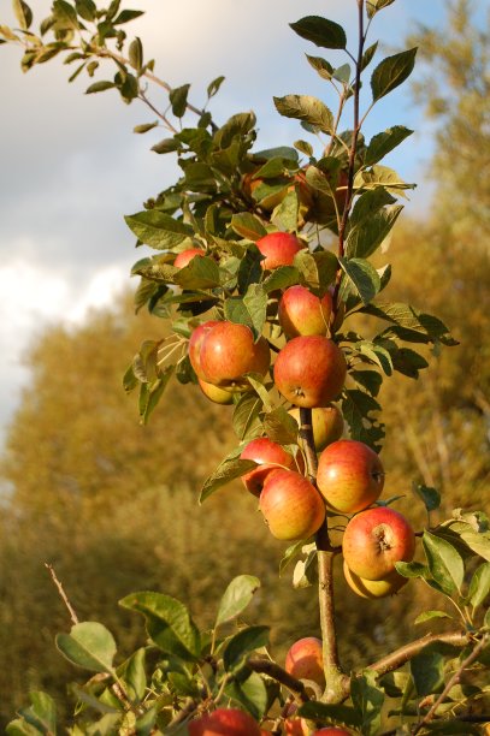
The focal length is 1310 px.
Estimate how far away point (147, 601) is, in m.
1.08
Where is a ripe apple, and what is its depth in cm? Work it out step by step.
Location: (349, 476)
Endpoints: (347, 439), (352, 512)
Apparent size = sqrt((352 - 347)^2 + (512 - 439)^2) = 73 px
Actual size ≈ 7.2 cm
Distance from the camera = focal length * actual size / apparent size = 1310 * 7.2 / 73 = 129.2 cm
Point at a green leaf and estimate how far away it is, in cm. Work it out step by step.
Location: (166, 623)
Endpoints: (131, 593), (199, 654)
Apparent size = sqrt((199 - 131)^2 + (654 - 593)^2) = 91 px
Actual size ≈ 7.5 cm
Distance from the camera = focal length * actual size / apparent size = 1310 * 7.5 / 91 = 108.0 cm
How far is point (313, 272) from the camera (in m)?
1.28
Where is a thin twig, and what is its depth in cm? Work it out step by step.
Location: (62, 593)
Endpoints: (47, 563), (76, 623)
Apparent size = sqrt((76 - 47)^2 + (623 - 563)^2) = 67 px
Actual size ≈ 6.4 cm
Distance from the camera = focal length * actual size / apparent size = 1310 * 6.4 / 67 = 125.1 cm
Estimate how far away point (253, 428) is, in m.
1.41
